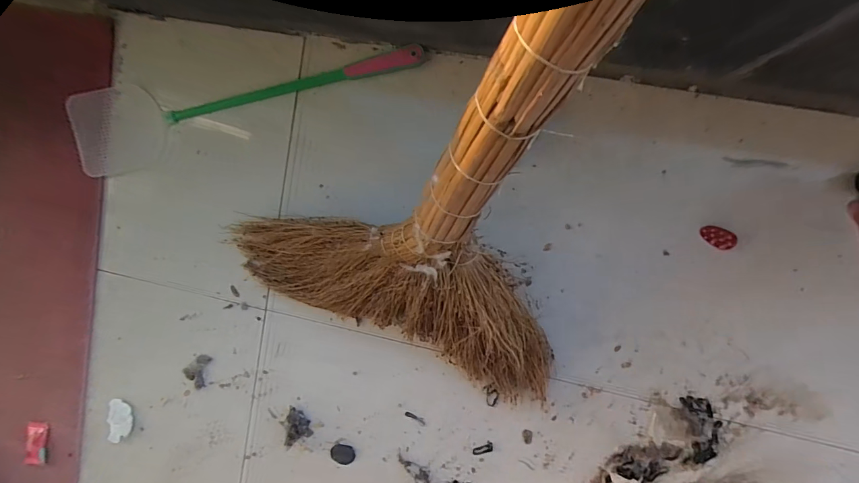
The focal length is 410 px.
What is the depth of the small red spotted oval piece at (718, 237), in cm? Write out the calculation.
Endpoints: (700, 228), (736, 245)
Real span ≈ 4.5 cm
Span in pixels = √((736 - 700)² + (245 - 228)²) = 40 px
Depth = focal length × real span / span in pixels = 410 × 4.5 / 40 = 46.1 cm
